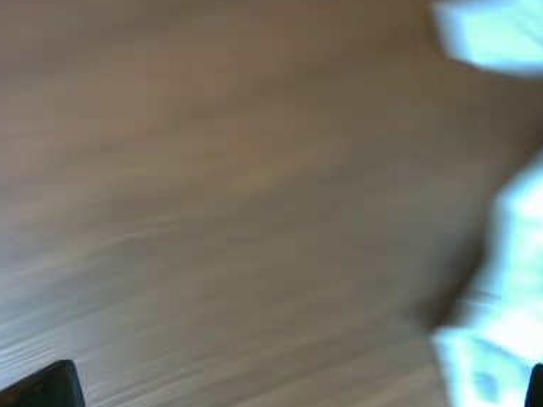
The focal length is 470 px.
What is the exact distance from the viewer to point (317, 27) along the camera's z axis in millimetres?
262

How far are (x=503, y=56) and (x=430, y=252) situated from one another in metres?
0.121

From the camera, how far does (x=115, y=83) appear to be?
26.0 centimetres

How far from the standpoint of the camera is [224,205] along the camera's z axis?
0.805 ft

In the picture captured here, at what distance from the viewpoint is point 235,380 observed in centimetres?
23.0

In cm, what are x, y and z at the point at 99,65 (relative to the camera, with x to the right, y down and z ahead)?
(-9.2, -7.5, 26.2)

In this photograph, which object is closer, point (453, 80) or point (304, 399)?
point (304, 399)

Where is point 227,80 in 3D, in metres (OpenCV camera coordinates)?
(-0.023, -0.067, 0.258)

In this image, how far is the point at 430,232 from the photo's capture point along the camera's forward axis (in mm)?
239

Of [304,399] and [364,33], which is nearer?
[304,399]

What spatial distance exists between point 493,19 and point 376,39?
0.230 feet

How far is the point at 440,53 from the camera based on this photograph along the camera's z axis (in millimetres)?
257

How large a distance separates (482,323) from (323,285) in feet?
0.278

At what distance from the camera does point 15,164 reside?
253 mm

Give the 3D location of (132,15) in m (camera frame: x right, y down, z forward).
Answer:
(-0.076, -0.104, 0.266)

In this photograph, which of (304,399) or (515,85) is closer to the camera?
(304,399)

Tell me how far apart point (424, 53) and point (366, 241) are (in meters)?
0.112

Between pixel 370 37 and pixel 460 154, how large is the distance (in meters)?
0.083

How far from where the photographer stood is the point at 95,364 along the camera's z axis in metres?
0.233

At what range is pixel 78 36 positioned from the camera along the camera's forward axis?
0.869 ft

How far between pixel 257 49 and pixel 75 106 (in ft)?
0.334
